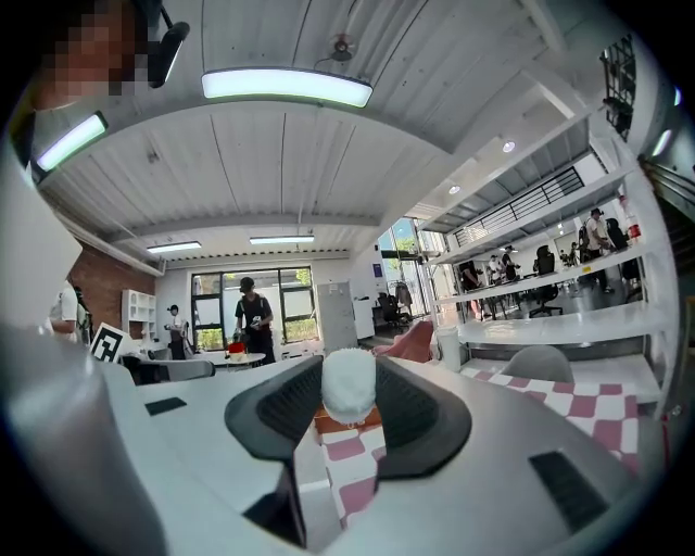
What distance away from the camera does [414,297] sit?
6075 millimetres

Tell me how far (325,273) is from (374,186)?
3.081 m

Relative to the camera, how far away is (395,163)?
1.996 metres

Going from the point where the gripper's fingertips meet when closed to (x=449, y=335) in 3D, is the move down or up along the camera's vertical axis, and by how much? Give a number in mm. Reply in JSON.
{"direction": "down", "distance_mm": 174}

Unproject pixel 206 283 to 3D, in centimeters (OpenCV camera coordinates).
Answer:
(-419.1, 21.3, 391.8)

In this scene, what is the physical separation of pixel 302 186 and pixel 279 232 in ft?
5.336

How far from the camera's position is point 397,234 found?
656.0 centimetres

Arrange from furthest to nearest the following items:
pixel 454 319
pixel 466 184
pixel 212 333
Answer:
pixel 466 184 > pixel 454 319 > pixel 212 333

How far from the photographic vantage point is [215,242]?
10.411 feet

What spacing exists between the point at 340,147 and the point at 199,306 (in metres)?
5.298

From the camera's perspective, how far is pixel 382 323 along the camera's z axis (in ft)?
15.615

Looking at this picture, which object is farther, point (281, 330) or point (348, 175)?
point (281, 330)

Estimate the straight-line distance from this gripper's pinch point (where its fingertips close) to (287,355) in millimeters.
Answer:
4566

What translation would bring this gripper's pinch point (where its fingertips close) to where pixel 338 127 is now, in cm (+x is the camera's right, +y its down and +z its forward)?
(-11.5, -165.7, 129.3)

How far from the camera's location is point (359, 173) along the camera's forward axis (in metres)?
2.136

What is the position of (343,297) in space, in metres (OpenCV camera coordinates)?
(-0.162, 0.557, 4.451)

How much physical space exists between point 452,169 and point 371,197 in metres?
1.369

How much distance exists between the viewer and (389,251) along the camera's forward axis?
6.161 metres

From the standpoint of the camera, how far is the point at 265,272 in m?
4.561

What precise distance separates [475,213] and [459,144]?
37.74 inches

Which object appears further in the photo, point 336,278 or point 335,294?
point 336,278

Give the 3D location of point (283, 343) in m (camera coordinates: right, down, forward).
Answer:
(-1.864, 1.905, 4.283)

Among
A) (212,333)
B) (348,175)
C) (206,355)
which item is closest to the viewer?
(348,175)

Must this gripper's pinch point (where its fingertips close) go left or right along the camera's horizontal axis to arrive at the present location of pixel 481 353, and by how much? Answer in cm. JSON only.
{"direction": "right", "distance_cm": 168.8}

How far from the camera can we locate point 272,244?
3967 mm

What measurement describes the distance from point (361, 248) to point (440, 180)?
2807 mm
